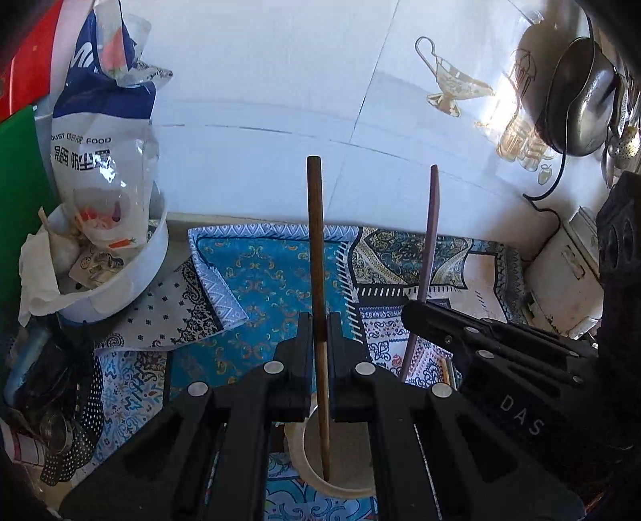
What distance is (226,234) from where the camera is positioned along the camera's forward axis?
0.307m

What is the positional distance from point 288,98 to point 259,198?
0.437 ft

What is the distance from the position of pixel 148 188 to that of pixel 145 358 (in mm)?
177

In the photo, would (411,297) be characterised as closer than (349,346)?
No

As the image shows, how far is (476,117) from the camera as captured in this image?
0.235m

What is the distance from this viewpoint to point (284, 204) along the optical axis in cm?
31.6

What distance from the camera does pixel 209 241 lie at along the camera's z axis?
309mm

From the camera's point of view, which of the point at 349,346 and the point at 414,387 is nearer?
the point at 414,387

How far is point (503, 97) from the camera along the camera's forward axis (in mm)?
207

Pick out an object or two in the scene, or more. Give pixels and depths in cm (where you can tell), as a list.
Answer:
- plastic bag (104, 160)
- brown wooden chopstick (316, 249): 13.3 cm
- white cup (298, 457): 11.7 cm
- patterned blue cloth (256, 281): 31.2 cm
- white bowl (136, 277): 17.3 cm
- dark pan (581, 100)

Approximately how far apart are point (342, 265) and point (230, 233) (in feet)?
0.559

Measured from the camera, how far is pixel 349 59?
18.8 cm

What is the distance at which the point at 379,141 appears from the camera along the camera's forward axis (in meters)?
0.264

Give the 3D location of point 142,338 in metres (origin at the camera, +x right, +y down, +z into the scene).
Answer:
(-0.181, 0.081, 0.191)

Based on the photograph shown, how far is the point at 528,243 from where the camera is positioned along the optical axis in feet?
1.438

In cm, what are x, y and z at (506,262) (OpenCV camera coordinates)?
(40.5, 1.0, 42.7)

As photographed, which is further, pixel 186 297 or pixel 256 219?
pixel 256 219

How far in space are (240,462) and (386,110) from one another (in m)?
0.302
